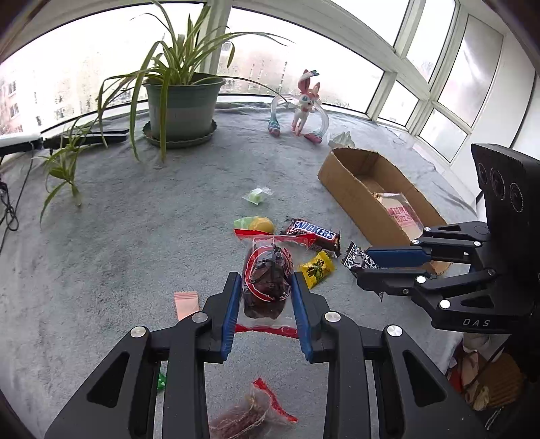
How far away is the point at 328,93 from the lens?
71.2 cm

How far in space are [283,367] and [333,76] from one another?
90.6cm

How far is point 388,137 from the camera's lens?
804mm

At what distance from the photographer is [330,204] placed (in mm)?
321

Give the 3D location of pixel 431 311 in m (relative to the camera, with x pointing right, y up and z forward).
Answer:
(0.100, -0.053, 0.088)

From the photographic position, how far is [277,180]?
1.076ft

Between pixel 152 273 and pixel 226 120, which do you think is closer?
pixel 152 273

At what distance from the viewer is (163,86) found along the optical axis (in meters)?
0.21

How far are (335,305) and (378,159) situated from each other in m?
0.34

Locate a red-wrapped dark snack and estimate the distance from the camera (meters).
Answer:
[266, 280], 0.108 meters

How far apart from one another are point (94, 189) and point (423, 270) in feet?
1.27

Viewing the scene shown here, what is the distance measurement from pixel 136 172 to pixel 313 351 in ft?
1.05

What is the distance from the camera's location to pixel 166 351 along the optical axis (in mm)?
62

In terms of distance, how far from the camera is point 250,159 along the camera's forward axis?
0.35m

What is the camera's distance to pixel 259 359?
0.509 ft

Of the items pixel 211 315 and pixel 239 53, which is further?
pixel 239 53

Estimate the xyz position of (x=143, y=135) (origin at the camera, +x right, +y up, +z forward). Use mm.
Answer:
(-245, 176, 334)

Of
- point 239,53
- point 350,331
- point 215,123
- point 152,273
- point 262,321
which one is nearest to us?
point 350,331
